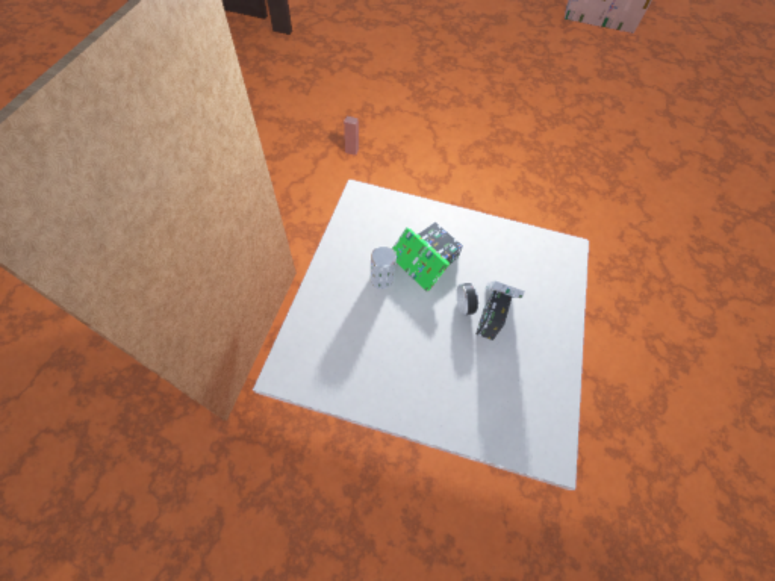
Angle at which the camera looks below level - 61°
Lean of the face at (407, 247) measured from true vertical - 40°
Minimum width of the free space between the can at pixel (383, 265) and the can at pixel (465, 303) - 17 cm
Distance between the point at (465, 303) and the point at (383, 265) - 23 cm
